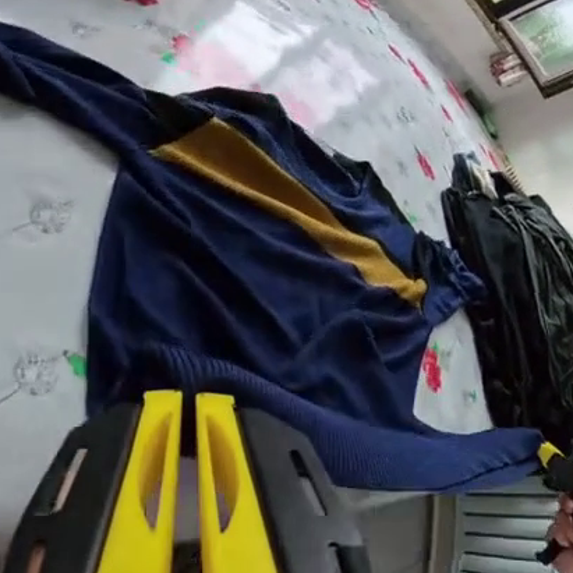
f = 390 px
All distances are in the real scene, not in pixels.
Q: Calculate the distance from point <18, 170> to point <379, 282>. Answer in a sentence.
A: Measured in 3D, the distance from point <18, 170> to point <379, 282> is 497 millimetres.
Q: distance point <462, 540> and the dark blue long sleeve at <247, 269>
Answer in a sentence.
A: The distance of point <462, 540> from the dark blue long sleeve at <247, 269> is about 2310 millimetres.
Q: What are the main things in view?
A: Sweater, floral cover, dark clothing, yellow and black grippers, part of a hand
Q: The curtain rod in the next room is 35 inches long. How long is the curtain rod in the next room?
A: It is 35 inches long.
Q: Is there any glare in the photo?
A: Yes, bright light reflects off the shiny surface near the top.
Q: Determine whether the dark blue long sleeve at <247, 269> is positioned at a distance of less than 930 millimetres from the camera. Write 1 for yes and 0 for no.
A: 1
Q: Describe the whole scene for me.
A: A navy sweater with a mustard stripe and black areas is spread out on a shiny, pale surface with a floral pattern. Yellow and black gripper jaws are at the bottom, and another yellow-tipped tool with part of a hand is at the right, by the sweater's hem. Dark clothing lies to the right, and part of a framed opening shows in the top right corner.
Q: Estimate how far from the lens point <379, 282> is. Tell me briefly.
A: The image puts point <379, 282> at a depth of 609 millimetres.
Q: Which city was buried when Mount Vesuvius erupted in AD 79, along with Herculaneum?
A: Pompeii was buried in that eruption.
